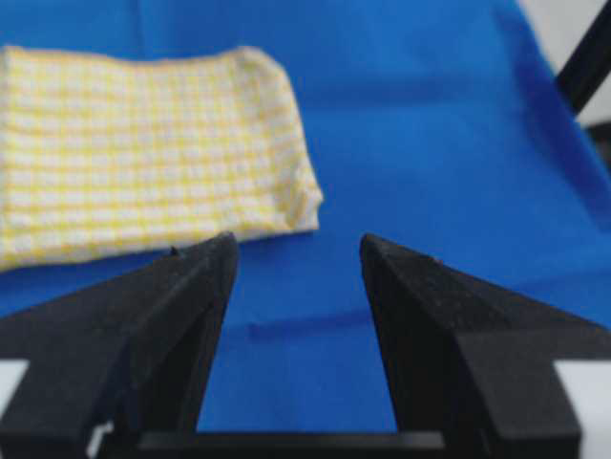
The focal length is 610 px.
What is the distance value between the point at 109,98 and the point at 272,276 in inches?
6.22

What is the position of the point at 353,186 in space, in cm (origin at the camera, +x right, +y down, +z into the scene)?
(3.7, -2.4, 38.2)

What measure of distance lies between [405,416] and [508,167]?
312 mm

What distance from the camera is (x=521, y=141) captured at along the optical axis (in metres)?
0.421

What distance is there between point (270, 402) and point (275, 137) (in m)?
0.165

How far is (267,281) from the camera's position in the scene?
1.112 feet

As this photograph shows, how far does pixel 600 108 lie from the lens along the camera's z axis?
45.3 cm

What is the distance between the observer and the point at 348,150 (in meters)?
0.397

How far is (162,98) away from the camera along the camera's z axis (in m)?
0.392

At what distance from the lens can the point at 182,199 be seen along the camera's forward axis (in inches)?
13.96

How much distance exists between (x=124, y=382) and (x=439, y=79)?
398 millimetres

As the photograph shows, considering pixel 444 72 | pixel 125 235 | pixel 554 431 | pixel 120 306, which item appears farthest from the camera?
pixel 444 72

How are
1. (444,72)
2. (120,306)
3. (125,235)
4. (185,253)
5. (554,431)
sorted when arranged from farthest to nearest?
(444,72)
(125,235)
(185,253)
(120,306)
(554,431)

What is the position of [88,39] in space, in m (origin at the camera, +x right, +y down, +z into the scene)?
(-0.141, -0.127, 0.414)

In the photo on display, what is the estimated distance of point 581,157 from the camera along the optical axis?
407mm

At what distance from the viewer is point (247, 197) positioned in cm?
36.1

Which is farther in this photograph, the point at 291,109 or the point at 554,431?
the point at 291,109

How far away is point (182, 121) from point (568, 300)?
259 millimetres

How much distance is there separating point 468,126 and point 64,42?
0.282 meters

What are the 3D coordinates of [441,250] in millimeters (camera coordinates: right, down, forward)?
(89, 15, 366)

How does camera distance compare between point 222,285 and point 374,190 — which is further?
point 374,190

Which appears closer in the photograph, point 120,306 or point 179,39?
point 120,306

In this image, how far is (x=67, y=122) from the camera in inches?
14.60
